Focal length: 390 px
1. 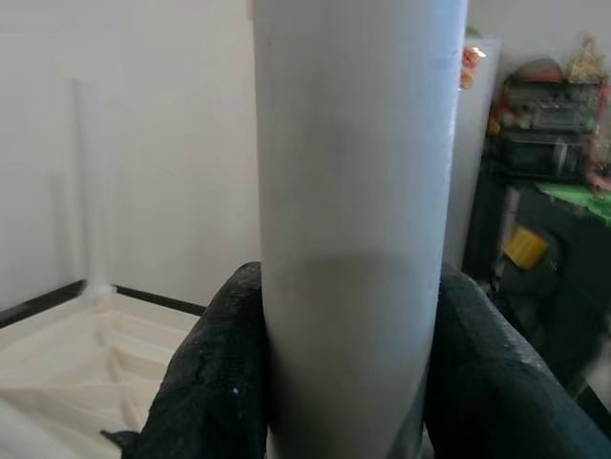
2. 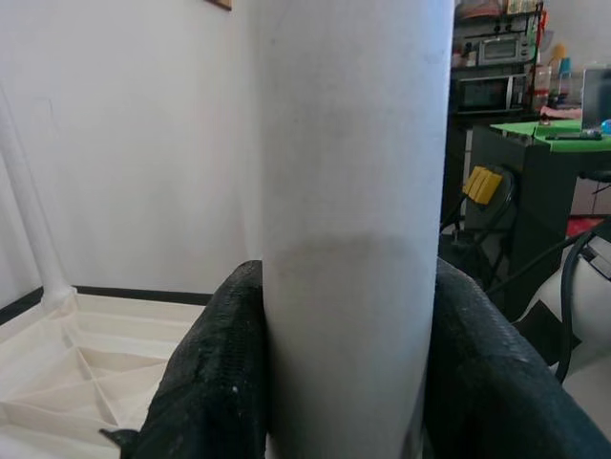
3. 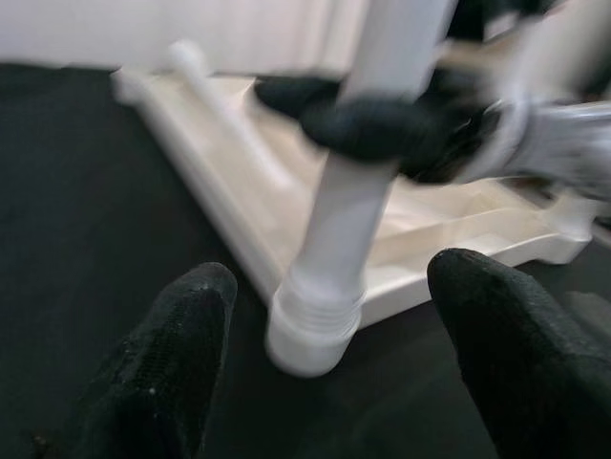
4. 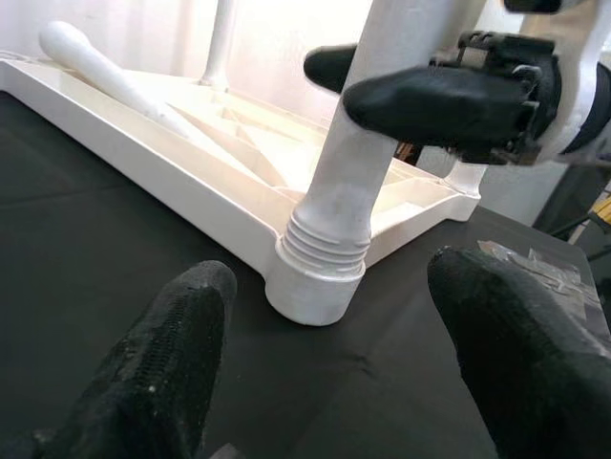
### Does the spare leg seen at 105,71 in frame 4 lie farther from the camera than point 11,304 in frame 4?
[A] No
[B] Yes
[B]

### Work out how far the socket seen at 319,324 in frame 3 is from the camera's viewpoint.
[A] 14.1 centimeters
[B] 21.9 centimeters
[B]

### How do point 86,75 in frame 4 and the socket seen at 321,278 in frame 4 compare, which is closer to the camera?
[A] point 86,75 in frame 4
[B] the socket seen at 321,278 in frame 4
[B]

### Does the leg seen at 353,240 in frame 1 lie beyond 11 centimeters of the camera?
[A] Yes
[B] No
[B]

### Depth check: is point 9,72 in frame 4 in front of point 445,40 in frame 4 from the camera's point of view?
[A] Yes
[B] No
[B]

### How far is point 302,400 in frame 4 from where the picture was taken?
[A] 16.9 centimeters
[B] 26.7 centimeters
[A]

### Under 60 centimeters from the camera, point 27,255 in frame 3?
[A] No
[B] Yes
[B]

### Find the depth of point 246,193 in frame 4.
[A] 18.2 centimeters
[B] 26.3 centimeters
[B]

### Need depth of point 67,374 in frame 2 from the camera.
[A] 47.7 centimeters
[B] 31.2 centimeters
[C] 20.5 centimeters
[A]

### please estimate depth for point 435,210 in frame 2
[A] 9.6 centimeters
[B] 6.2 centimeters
[B]

